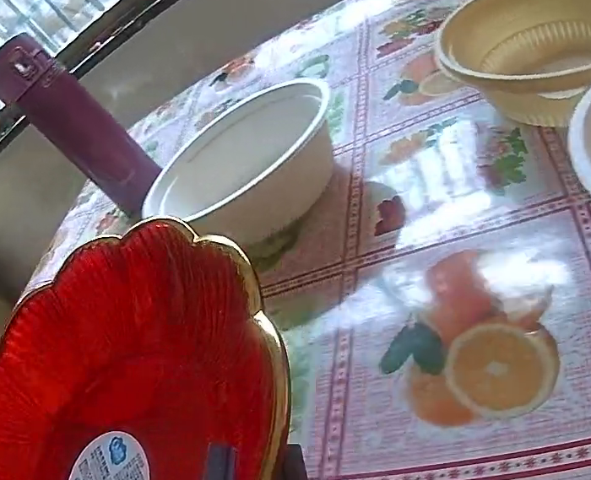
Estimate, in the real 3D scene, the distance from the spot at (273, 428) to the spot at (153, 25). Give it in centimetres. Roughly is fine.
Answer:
140 centimetres
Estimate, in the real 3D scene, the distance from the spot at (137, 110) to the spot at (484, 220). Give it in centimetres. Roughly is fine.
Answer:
141 centimetres
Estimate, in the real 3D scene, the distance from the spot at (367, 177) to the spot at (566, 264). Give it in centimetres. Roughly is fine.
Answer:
15 centimetres
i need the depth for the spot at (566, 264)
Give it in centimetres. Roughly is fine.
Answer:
20 centimetres
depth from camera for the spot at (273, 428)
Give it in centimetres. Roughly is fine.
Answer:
10 centimetres
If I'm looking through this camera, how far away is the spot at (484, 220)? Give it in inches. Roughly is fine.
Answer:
10 inches
